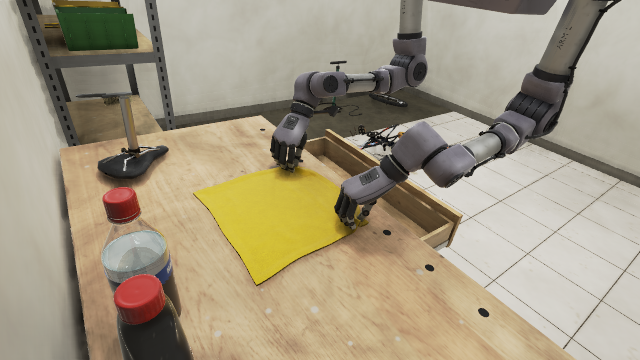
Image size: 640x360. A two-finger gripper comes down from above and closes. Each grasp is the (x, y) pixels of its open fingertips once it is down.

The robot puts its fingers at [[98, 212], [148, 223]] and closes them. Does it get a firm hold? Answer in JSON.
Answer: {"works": true}

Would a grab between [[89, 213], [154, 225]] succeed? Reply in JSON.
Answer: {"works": true}

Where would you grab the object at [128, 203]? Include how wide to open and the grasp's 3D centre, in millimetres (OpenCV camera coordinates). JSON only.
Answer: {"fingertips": [[96, 223], [150, 209]], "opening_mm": 57, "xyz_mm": [-232, 43, 390]}

